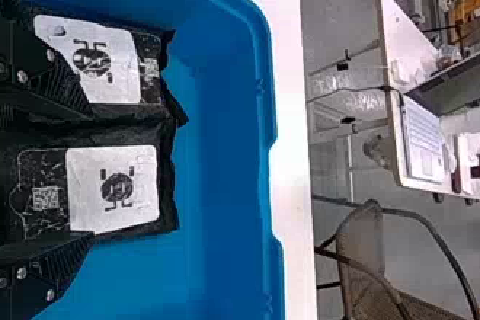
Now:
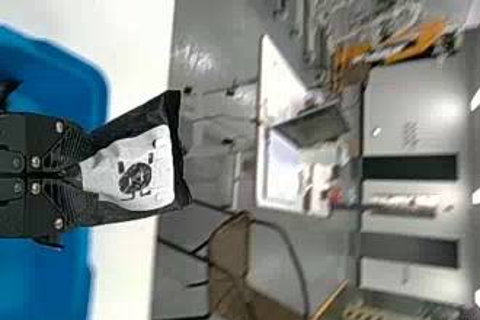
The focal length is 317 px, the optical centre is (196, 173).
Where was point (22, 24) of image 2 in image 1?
out of view
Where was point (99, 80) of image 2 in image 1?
[257, 22]
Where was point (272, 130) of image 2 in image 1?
[405, 96]
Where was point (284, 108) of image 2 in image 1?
[414, 70]
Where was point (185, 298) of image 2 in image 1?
hidden
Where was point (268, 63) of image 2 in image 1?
[390, 20]
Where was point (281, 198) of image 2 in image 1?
[426, 176]
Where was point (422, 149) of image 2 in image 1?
out of view
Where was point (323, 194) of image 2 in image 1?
[473, 171]
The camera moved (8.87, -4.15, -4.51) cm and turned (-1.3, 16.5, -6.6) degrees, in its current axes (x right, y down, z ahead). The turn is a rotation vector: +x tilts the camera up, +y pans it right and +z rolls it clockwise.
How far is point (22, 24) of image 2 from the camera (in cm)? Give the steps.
Match in image 1: out of view, so can't triangulate
Depth: about 33.3 cm
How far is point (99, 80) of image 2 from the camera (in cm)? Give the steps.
Match in image 1: (257, 22)
Lens distortion: small
With the camera's turn undone = (257, 22) rotated by (1.3, -16.5, 6.6) degrees = (182, 19)
Parallax in x = 182 - 99 = 83 px
Pixels from centre = 182 - 196 = -14 px
Depth = (focal length * move right - pixels from centre * move ahead) / parallax = (317 * 8.87 - (-14) * (-4.51)) / 83 = (2811.79 - 63.14) / 83 = 2748.65 / 83 = 33.1 cm
